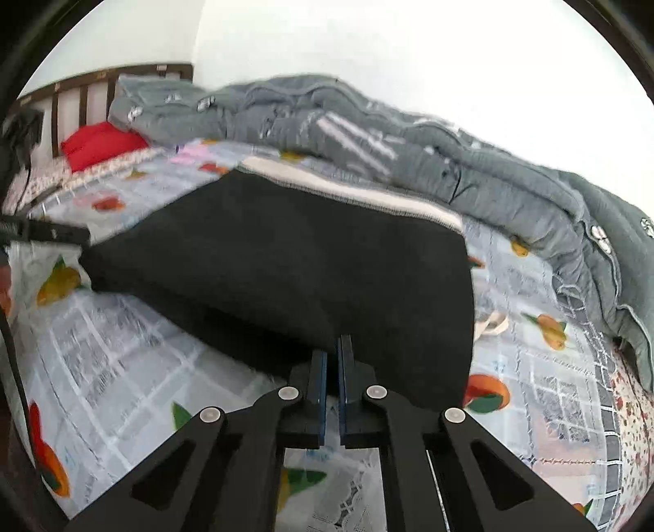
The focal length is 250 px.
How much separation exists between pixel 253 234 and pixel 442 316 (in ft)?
0.52

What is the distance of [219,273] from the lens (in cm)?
15.1

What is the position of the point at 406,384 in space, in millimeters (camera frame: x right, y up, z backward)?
(42, -60, -129)

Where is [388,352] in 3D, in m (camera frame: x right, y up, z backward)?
(0.033, -0.043, -0.138)

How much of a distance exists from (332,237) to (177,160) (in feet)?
1.60

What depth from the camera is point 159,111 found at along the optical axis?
522mm

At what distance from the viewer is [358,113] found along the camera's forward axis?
0.43 metres

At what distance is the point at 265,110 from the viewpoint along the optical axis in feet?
1.67

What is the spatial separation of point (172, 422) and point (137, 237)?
0.518ft

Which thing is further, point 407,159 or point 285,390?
point 407,159

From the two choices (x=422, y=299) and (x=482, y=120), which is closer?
(x=422, y=299)

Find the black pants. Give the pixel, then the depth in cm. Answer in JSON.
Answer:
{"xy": [286, 262], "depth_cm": 17.5}

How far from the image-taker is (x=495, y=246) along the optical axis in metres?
0.38

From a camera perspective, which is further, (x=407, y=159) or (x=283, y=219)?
(x=407, y=159)

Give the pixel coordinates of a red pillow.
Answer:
(102,143)

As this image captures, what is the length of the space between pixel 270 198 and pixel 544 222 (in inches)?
17.87

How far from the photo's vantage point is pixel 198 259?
0.16 m

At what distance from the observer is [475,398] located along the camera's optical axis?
0.487 feet

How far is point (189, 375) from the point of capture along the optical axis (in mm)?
125
